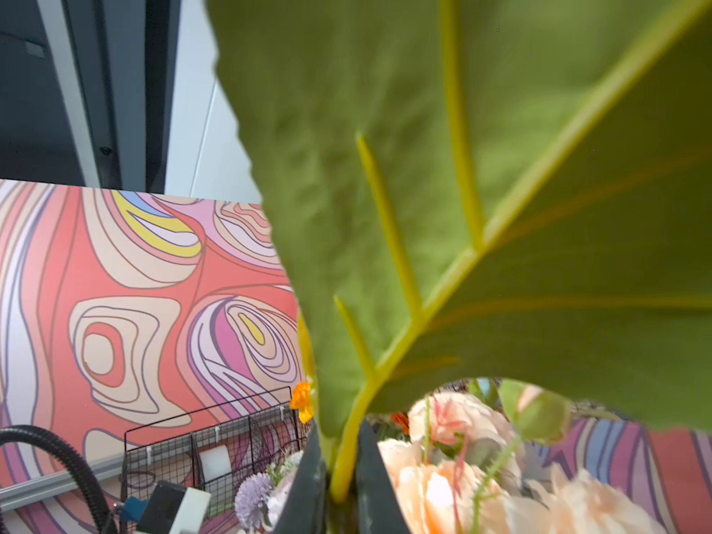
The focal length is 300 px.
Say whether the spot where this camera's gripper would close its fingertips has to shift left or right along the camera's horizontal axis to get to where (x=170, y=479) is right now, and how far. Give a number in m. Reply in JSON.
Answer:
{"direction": "left", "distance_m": 0.375}

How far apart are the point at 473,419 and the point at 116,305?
75.0cm

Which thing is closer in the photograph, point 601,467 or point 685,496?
point 685,496

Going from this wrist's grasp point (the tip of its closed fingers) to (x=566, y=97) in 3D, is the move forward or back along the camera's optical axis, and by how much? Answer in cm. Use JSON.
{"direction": "back", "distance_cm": 5.4}

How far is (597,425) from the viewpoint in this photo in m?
0.45

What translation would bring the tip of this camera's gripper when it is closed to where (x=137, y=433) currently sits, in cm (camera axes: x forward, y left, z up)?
(50.1, 44.6, -27.2)

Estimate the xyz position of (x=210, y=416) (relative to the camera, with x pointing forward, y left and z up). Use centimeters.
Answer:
(67.5, 33.7, -32.4)

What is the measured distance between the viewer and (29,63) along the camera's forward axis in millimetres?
1881

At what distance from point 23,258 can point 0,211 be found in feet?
0.34

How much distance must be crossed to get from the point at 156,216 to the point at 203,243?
12.4cm

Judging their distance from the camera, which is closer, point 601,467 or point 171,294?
point 601,467

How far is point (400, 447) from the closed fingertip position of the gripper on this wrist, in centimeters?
14.5

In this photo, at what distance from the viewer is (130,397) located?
607mm

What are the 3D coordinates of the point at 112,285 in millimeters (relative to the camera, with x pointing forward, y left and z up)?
(644, 548, -39)

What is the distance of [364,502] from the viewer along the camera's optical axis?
0.06m

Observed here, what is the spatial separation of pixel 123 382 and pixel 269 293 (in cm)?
37.4

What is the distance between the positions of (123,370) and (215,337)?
0.19m

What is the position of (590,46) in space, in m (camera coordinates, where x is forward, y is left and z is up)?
(0.038, -0.029, 0.026)

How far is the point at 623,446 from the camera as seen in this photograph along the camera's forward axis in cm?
43.0

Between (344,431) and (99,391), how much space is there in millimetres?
756

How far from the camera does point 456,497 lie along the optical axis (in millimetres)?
160

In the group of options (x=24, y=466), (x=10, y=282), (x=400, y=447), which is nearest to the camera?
(x=400, y=447)

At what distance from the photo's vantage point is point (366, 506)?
0.06m

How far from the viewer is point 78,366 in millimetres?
574

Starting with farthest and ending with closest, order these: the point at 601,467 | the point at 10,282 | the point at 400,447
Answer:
the point at 10,282 > the point at 601,467 > the point at 400,447

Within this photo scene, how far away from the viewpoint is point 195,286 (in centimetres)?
74.4

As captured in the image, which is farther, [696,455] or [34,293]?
[34,293]
